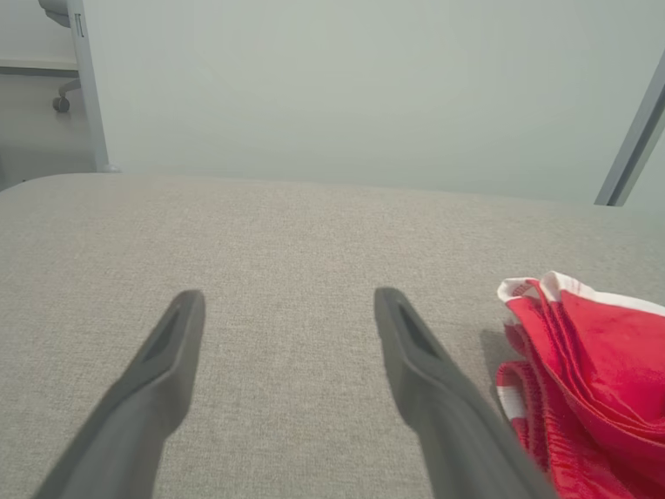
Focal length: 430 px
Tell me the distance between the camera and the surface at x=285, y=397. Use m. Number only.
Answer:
0.236
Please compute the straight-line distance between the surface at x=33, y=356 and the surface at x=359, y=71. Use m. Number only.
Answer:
0.664
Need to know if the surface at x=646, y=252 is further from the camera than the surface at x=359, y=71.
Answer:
No
